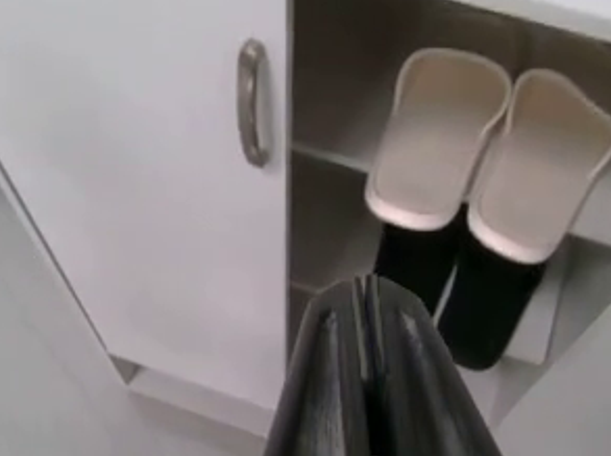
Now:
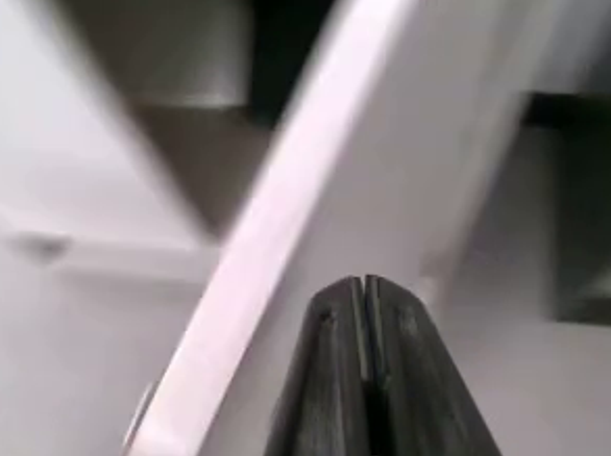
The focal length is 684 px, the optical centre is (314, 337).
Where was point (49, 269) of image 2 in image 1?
[124, 388]
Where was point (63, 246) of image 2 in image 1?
[143, 371]
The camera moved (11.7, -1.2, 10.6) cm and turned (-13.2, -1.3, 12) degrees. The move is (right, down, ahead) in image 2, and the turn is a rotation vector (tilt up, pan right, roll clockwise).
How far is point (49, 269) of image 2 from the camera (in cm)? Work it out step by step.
Match in image 1: (124, 388)
Lens distortion: small
With the camera's turn undone = (124, 388) rotated by (13.2, 1.3, -12) degrees = (138, 268)
Shift in x = 138 - 49 = 89 px
Pixels from centre = 138 - 314 = -176 px
Depth = (focal length * move right - pixels from centre * move ahead) / shift = (684 * 11.7 - (-176) * 10.6) / 89 = (8002.8 - (-1865.6)) / 89 = 9868.4 / 89 = 110.9 cm
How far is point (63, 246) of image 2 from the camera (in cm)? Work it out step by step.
Match in image 1: (143, 371)
Lens distortion: small
With the camera's turn undone = (143, 371) rotated by (13.2, 1.3, -12) degrees = (152, 247)
Shift in x = 152 - 63 = 89 px
Pixels from centre = 152 - 314 = -162 px
Depth = (focal length * move right - pixels from centre * move ahead) / shift = (684 * 11.7 - (-162) * 10.6) / 89 = (8002.8 - (-1717.2)) / 89 = 9720 / 89 = 109.2 cm
